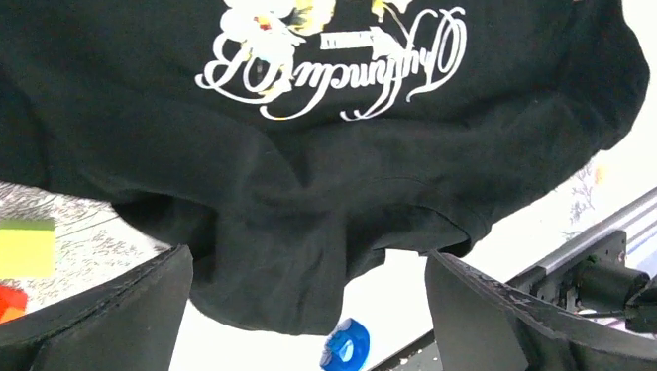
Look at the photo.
The picture puts the spot at (130, 68) at a depth of 22.9 cm.
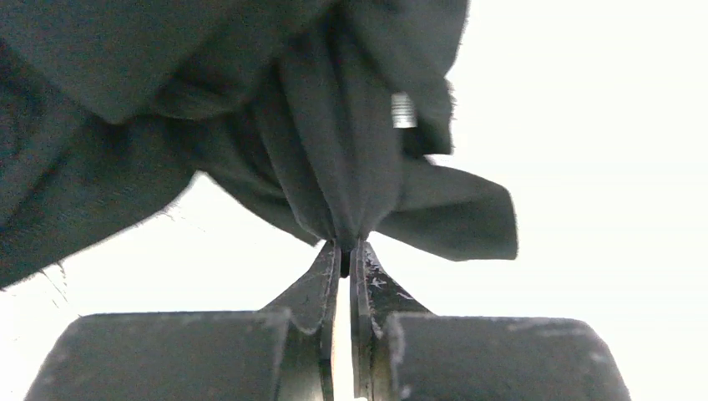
The picture puts the spot at (200, 205) at a depth of 18.8 cm.
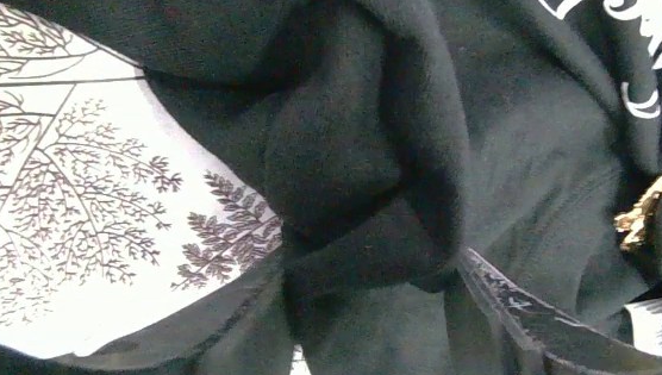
The picture puts the spot at (219, 248) at a depth of 14.5 cm.
